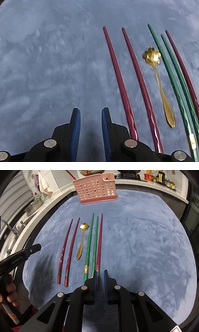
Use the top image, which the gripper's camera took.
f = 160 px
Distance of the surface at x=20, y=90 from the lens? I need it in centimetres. 18.9 centimetres.
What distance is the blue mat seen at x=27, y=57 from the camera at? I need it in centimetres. 21.6 centimetres.
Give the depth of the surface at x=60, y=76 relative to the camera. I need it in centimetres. 20.5 centimetres.
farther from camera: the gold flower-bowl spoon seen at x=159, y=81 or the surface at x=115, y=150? The gold flower-bowl spoon seen at x=159, y=81.
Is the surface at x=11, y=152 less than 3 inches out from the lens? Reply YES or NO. NO.
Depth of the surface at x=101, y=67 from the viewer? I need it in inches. 8.6 inches.
